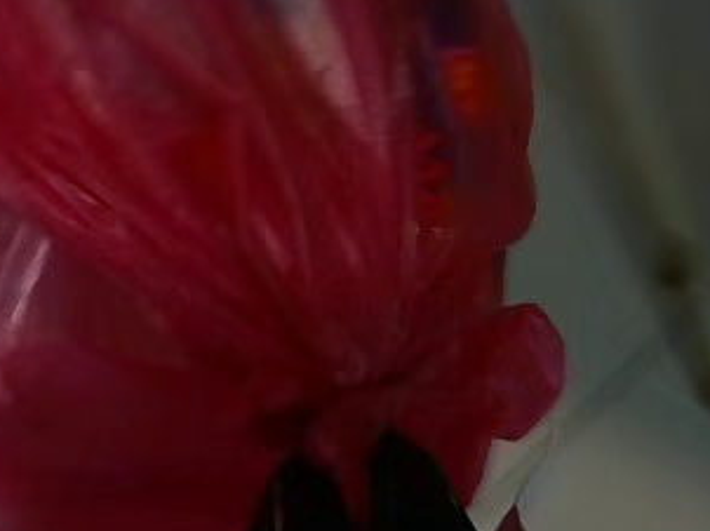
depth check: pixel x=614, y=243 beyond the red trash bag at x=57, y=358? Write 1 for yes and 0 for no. 1
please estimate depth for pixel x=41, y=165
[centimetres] 11.6 cm
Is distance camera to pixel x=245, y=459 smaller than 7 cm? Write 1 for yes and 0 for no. 0
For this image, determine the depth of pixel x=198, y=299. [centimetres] 10.8 cm
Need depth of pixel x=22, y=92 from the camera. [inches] 4.6 in
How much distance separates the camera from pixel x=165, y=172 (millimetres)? 110 mm
